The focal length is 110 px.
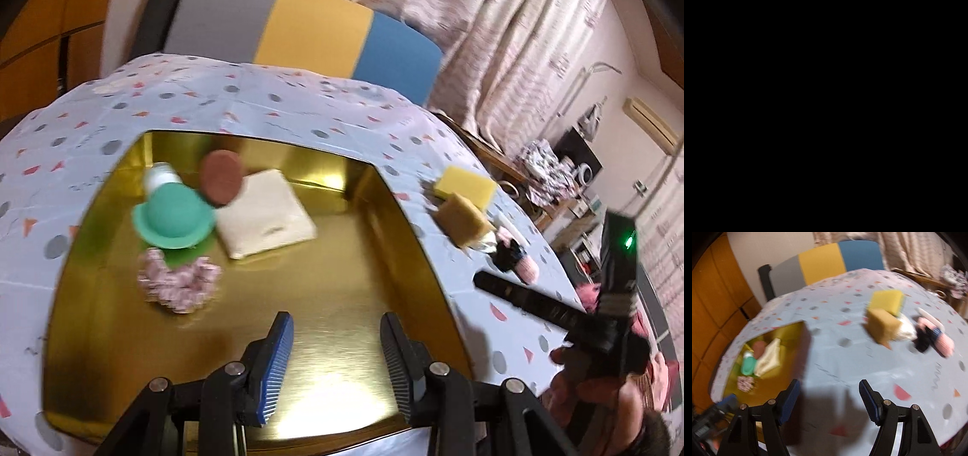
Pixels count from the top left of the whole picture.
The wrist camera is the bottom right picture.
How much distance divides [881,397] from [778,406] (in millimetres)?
86

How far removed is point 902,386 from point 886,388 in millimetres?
34

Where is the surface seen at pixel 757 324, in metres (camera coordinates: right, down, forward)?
(-0.457, -0.181, 0.543)

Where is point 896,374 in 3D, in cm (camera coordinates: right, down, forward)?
(12.7, 4.1, 16.8)

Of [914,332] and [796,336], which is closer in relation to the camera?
[914,332]

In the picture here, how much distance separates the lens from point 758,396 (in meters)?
0.208

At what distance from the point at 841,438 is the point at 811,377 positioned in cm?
13.1

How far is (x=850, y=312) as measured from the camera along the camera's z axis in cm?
33.0

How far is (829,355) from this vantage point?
9.24 inches

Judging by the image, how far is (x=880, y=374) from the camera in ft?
0.585

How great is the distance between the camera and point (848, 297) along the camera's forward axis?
41.1 centimetres

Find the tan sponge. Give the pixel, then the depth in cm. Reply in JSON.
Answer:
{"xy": [883, 325], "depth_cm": 18.7}

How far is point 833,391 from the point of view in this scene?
0.181 metres

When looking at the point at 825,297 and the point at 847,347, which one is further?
the point at 825,297

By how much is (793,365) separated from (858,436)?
158 mm

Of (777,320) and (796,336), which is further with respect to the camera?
(777,320)

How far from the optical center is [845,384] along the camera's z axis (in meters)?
0.183

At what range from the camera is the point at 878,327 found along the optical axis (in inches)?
8.06
